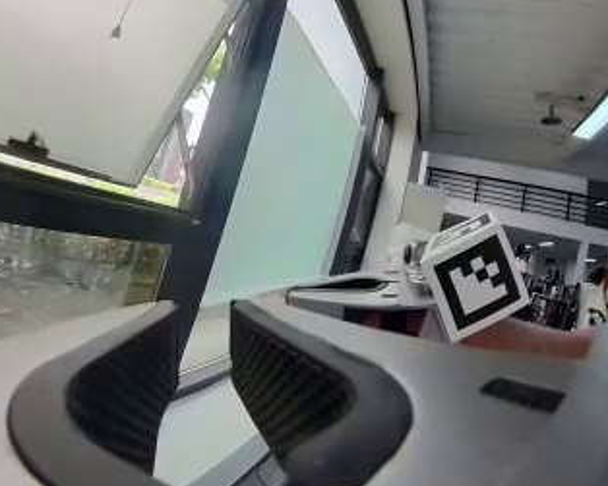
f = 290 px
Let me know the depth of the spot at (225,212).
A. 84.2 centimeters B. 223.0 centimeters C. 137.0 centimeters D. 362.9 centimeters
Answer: A. 84.2 centimeters
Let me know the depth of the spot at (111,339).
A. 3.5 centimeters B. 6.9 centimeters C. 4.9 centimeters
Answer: B. 6.9 centimeters
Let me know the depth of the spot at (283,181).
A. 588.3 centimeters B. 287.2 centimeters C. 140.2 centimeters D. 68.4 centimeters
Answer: C. 140.2 centimeters
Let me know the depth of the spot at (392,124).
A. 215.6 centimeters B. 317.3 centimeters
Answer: B. 317.3 centimeters
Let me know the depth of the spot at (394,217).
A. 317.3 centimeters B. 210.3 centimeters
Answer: A. 317.3 centimeters
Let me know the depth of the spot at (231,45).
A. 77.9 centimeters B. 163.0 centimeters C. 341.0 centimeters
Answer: A. 77.9 centimeters
